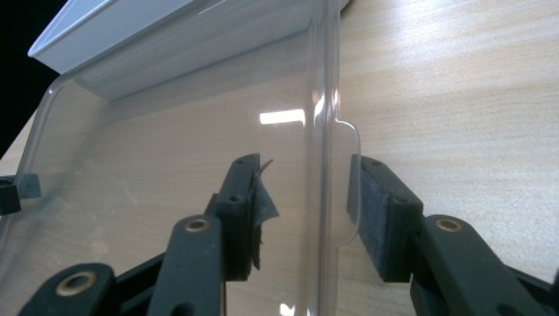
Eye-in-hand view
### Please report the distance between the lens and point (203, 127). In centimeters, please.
21.8 cm.

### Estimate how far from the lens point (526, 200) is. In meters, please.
0.098 m.

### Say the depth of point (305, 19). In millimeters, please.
198 mm.

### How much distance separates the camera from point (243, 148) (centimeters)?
18.3 cm.

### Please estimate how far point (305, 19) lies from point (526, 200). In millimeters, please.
164 mm.

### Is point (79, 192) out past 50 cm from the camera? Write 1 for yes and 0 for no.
0

